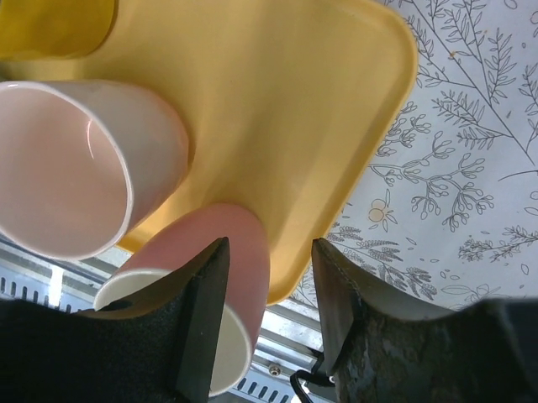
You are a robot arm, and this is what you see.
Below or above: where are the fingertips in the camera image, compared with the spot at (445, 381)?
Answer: In the camera image, the fingertips are above the spot at (445, 381).
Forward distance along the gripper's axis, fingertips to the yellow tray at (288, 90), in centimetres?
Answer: I'd say 10.7 centimetres.
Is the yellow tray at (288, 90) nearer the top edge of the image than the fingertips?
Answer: Yes.
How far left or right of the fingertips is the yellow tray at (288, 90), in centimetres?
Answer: About 1.1 centimetres right, I think.
